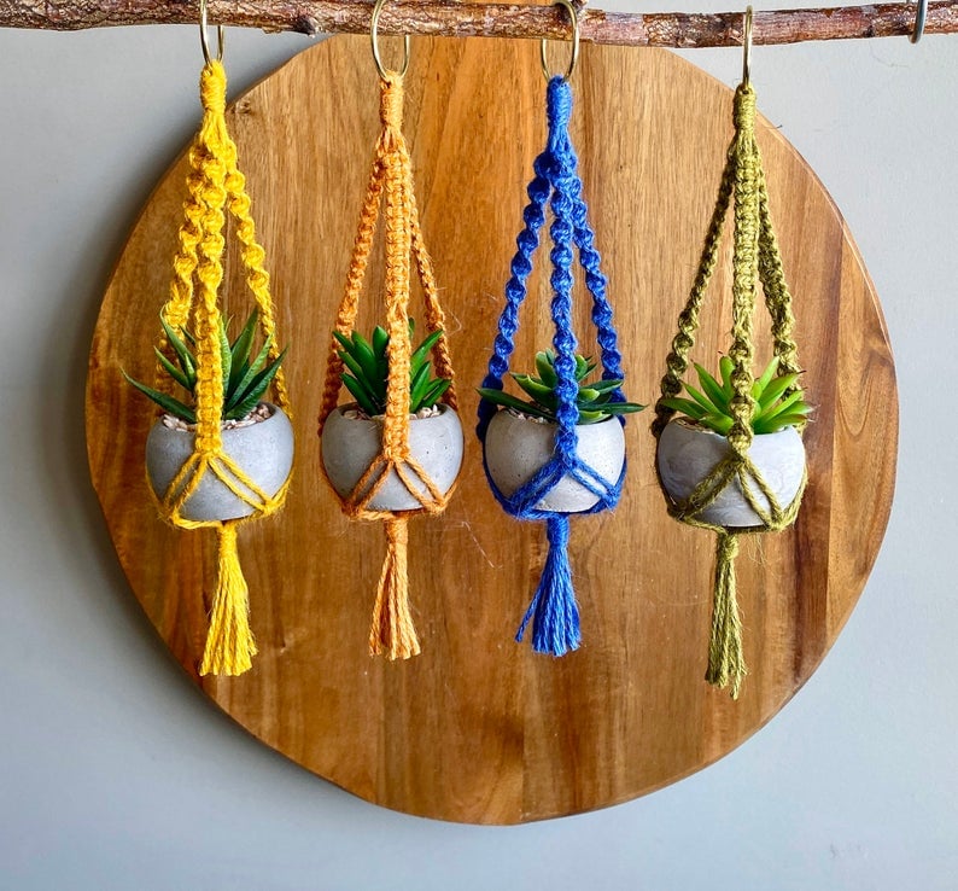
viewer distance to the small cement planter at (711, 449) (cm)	60.9
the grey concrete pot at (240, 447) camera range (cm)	60.5
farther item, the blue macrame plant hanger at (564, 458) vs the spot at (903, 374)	spot at (903, 374)
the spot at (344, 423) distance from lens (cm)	62.6
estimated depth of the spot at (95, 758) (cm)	84.2
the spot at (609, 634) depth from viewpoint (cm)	80.3
